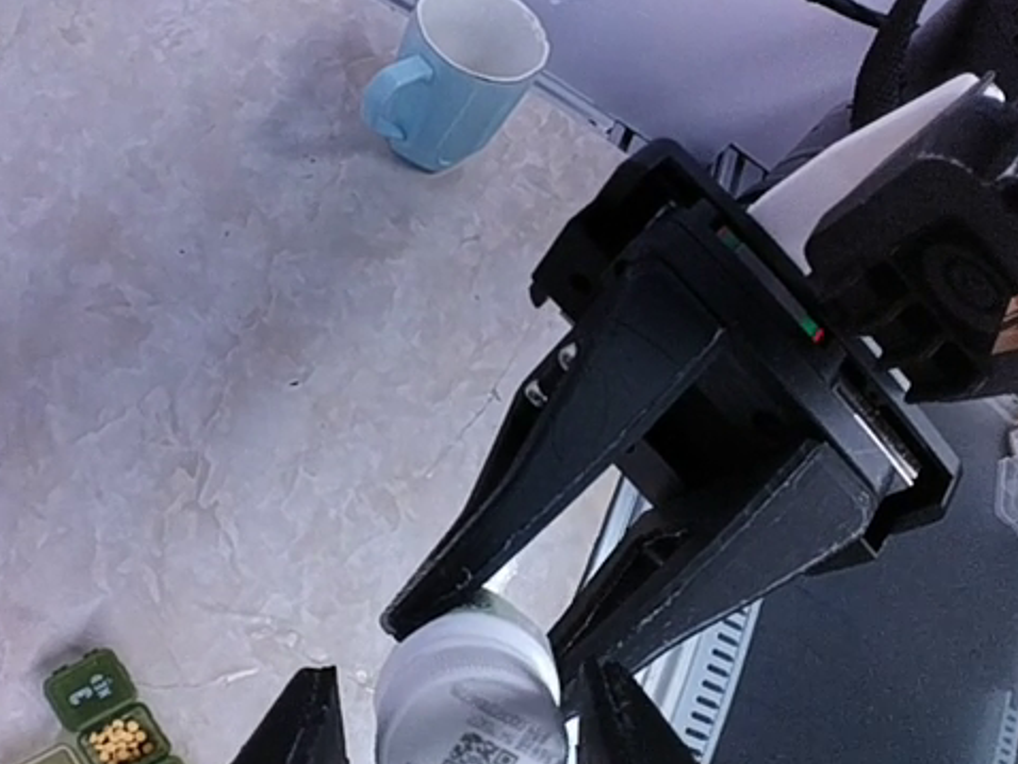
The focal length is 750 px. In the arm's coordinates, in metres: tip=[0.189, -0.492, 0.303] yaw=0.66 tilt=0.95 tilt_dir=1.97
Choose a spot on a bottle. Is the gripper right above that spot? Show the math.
Bottle: at (471, 743)
Where the gripper would land: (461, 697)
Error right in the picture ≈ -0.001 m
Error up in the picture ≈ -0.006 m
Picture right, in the arm's axes = (cos(yaw), sin(yaw)) = (cos(0.66), sin(0.66)) = (0.790, 0.613)
Picture up, in the arm's axes = (-sin(yaw), cos(yaw)) = (-0.613, 0.790)
Move = error right * picture right + error up * picture up = -0.001 * (0.790, 0.613) + (-0.006) * (-0.613, 0.790) = (0.003, -0.005) m
Goal = tip + move = (0.189, -0.492) + (0.003, -0.005) = (0.192, -0.497) m
Length of the move = sqrt(0.003^2 + (-0.005)^2) = 0.006 m
Lined up (within 0.02 m)? 0.006 < 0.02, so yes
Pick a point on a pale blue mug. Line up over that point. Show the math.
Pale blue mug: at (480, 26)
Where the gripper would land: (461, 697)
Error right in the picture ≈ 0.089 m
Error up in the picture ≈ 0.361 m
Picture right, in the arm's axes = (cos(yaw), sin(yaw)) = (cos(0.66), sin(0.66)) = (0.790, 0.613)
Picture up, in the arm's axes = (-sin(yaw), cos(yaw)) = (-0.613, 0.790)
Move = error right * picture right + error up * picture up = 0.089 * (0.790, 0.613) + 0.361 * (-0.613, 0.790) = (-0.151, 0.340) m
Goal = tip + move = (0.189, -0.492) + (-0.151, 0.340) = (0.038, -0.152) m
Length of the move = sqrt((-0.151)^2 + 0.340^2) = 0.372 m
Lined up before the move (within 0.02 m)? 0.372 >= 0.02, so no
